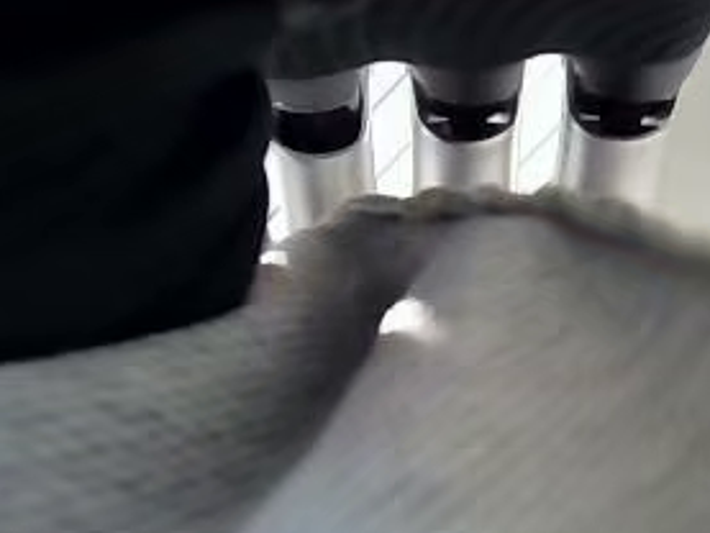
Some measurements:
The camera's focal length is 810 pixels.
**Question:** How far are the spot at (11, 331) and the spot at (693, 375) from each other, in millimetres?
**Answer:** around 65 millimeters

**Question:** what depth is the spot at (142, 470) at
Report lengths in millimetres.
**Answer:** around 76 millimeters

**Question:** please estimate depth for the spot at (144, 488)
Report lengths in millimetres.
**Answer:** around 76 millimeters

